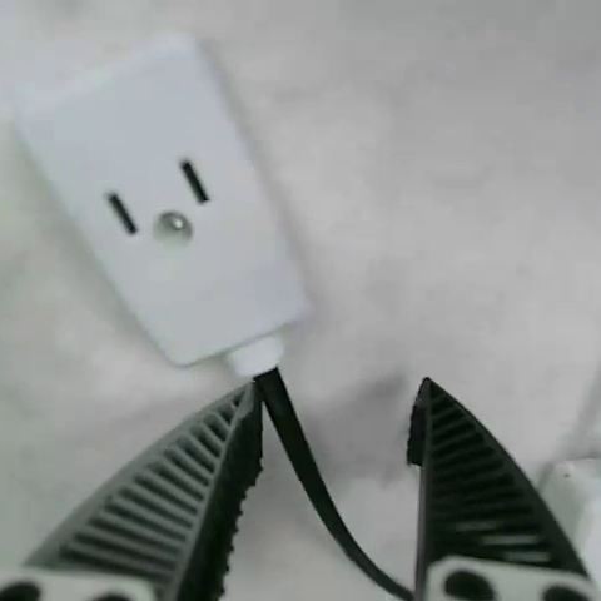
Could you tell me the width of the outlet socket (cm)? 3.3 cm
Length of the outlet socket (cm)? 5.6 cm
